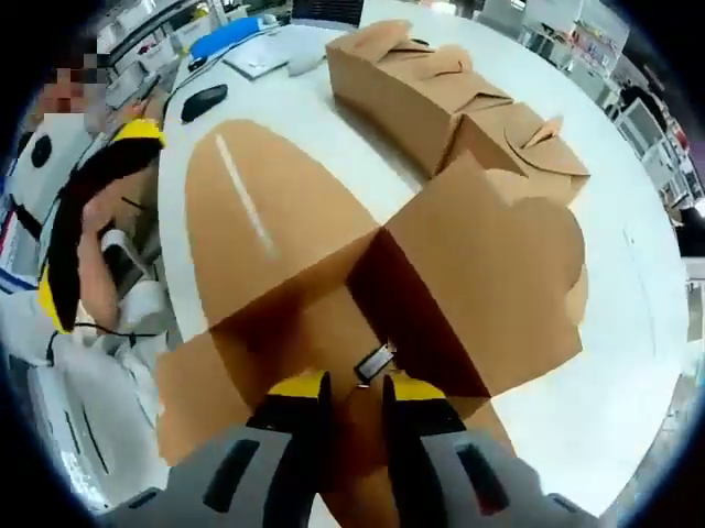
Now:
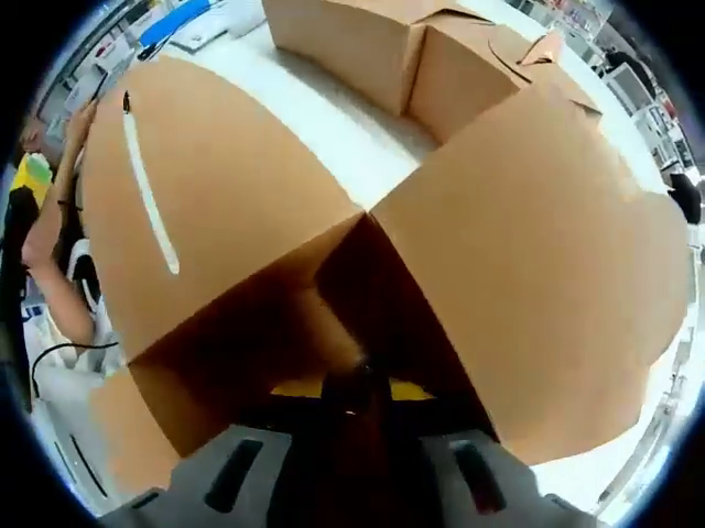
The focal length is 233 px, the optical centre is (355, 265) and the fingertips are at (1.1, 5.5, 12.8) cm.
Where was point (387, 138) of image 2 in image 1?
[418, 187]
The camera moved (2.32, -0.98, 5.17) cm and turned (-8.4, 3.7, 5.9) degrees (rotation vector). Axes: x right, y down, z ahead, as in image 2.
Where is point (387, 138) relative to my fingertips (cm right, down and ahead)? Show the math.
Same point in image 1: (418, 187)
Lens distortion: too large to triangulate
Depth ≈ 14.2 cm
Right of the camera ≈ 2.2 cm
Down from the camera ≈ -8.8 cm
From the fingertips = (right, down, depth) − fingertips = (2.2, -8.8, 14.2) − (1.1, 5.5, 12.8) = (1.1, -14.3, 1.4) cm
If I closed now, would that point be between the fingertips? no
